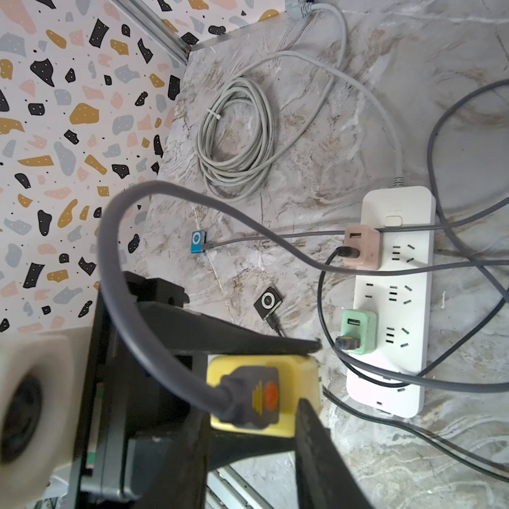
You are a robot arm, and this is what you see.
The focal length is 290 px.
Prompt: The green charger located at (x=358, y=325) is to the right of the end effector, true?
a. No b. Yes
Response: b.

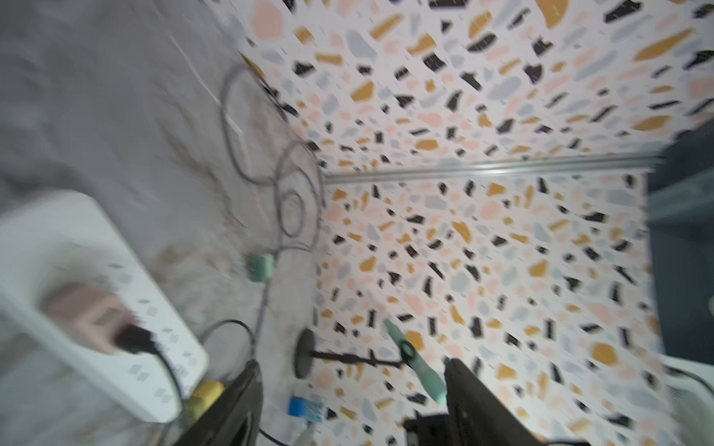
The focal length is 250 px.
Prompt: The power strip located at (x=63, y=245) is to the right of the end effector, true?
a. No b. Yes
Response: a.

